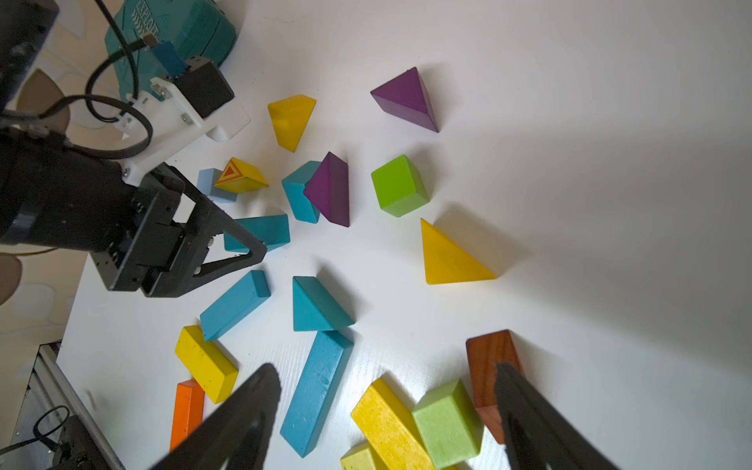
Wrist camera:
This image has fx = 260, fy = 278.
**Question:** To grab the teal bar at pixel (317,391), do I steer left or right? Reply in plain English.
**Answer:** To line up with the teal bar at pixel (317,391), the gripper must shift left.

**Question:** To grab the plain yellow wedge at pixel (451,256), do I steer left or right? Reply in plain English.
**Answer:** To line up with the plain yellow wedge at pixel (451,256), the gripper must shift right.

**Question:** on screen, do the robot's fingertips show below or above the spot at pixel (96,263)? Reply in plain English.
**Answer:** In the photo, the robot's fingertips are below the spot at pixel (96,263).

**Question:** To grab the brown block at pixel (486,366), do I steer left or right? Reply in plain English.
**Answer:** To line up with the brown block at pixel (486,366), the gripper must shift right.

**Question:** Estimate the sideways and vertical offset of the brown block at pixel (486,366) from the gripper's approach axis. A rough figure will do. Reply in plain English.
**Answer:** Aligning the claw with the brown block at pixel (486,366) in the end effector's frame takes 6 cm right and 5 cm down.

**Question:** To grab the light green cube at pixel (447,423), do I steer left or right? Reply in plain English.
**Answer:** To line up with the light green cube at pixel (447,423), the gripper must shift right.

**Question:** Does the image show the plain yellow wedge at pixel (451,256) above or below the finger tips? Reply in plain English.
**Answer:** The plain yellow wedge at pixel (451,256) appears above the finger tips in the image.

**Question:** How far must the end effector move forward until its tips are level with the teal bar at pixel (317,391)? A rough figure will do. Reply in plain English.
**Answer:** The gripper's remaining advance to be level with the teal bar at pixel (317,391) is 7 cm.

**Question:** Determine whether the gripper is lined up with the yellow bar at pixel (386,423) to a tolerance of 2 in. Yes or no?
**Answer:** No

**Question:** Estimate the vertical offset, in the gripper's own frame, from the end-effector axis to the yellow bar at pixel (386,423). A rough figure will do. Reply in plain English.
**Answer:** In the end effector's frame, the vertical correction needed to align with the yellow bar at pixel (386,423) is 11 cm down.

